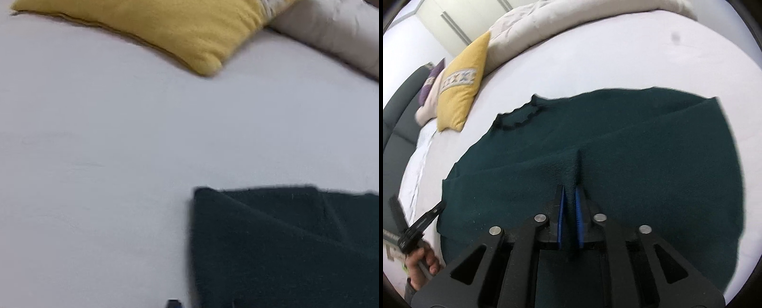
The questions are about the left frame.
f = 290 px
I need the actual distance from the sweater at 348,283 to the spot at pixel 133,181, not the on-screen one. Roughly 13.7 cm in a straight line.
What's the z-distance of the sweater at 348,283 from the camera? Roughly 13.1 cm.
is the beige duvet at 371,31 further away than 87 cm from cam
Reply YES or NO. NO.
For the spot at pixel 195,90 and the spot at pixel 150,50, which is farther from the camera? The spot at pixel 150,50 is further.
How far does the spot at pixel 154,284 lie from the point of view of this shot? Its depth is about 12.3 cm.
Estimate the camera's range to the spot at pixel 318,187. Roughly 20.7 cm.
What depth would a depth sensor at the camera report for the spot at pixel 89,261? Close to 12.5 cm.
